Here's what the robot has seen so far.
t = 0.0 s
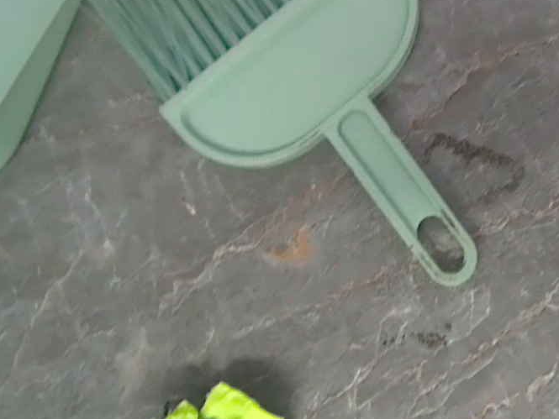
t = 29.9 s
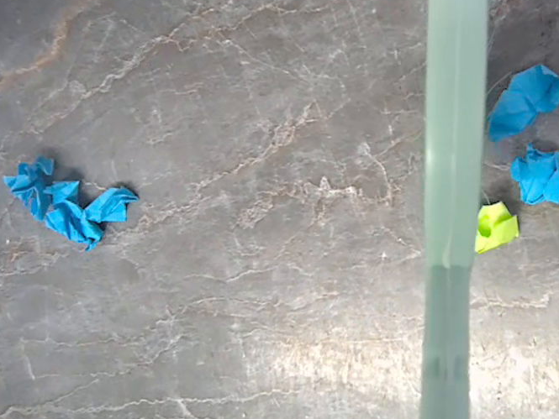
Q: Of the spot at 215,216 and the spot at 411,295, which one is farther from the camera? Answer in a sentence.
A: My answer is the spot at 215,216.
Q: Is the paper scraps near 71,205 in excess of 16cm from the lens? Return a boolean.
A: True
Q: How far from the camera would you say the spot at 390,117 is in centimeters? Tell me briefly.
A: Estimated at 24.6cm.
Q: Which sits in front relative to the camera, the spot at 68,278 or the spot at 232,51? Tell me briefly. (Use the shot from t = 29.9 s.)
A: The spot at 232,51, by the look of it.
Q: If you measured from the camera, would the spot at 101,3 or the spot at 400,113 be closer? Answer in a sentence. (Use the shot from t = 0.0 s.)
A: The spot at 400,113 is the nearer one.
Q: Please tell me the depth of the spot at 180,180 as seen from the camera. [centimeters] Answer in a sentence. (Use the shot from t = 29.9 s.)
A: It's roughly 30.6cm from the lens.
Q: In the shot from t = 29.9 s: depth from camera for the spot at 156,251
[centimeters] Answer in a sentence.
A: The depth is 32.0cm.
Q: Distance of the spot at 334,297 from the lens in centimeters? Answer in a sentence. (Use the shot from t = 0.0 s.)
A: That's 23.3cm.
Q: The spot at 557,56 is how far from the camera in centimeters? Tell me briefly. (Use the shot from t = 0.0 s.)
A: Approximately 21.2cm.
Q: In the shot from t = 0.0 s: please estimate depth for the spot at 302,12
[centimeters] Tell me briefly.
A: About 24.7cm from the camera.
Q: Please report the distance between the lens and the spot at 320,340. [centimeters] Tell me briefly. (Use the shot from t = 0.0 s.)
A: 23.2cm, roughly.
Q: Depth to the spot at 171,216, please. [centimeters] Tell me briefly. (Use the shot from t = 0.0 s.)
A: About 26.3cm from the camera.
